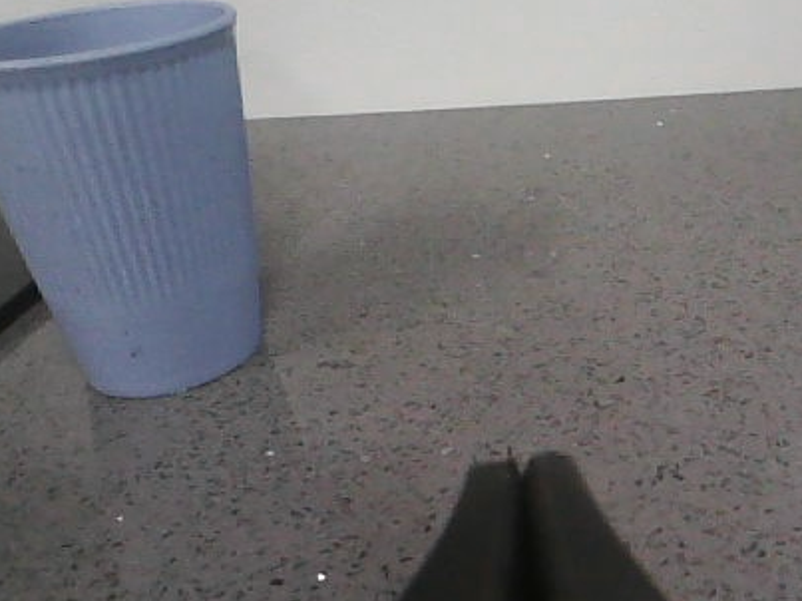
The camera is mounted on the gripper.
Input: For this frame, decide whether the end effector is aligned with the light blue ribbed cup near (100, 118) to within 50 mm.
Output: no
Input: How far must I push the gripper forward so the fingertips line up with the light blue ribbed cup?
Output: 155 mm
